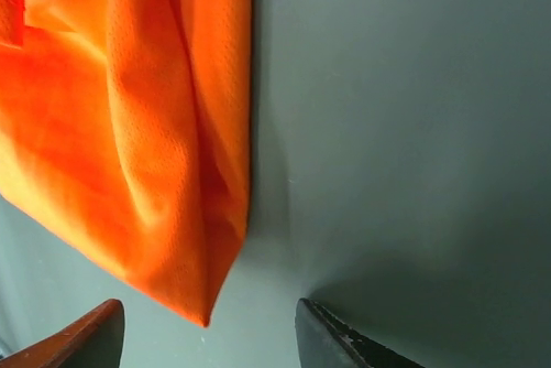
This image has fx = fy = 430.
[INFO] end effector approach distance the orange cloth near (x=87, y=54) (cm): 7.7
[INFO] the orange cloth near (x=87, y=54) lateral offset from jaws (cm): 4.6 left
